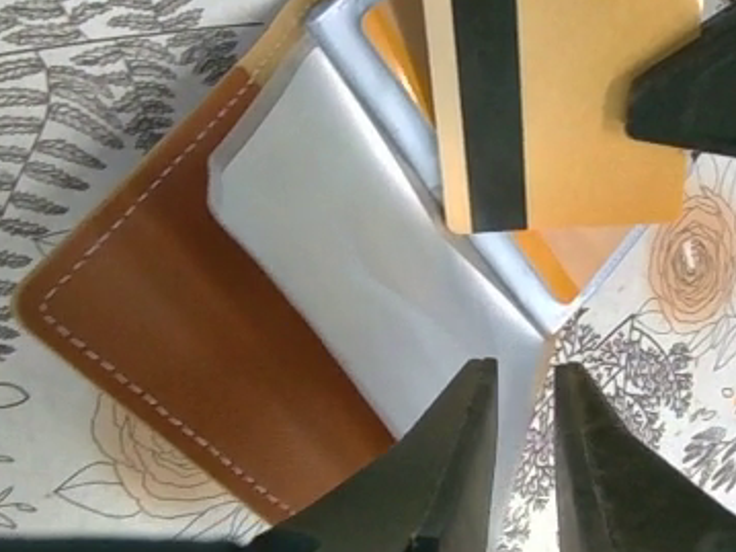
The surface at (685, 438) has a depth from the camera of twenty-six centimetres.
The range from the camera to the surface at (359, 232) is nineteen centimetres.
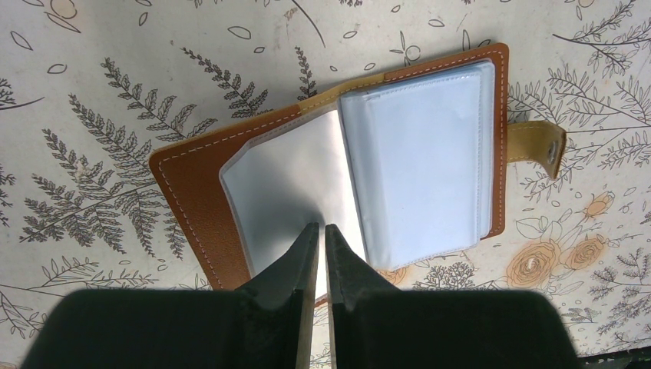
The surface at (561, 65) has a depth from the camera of sixteen centimetres.
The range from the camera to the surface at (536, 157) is sixteen centimetres.
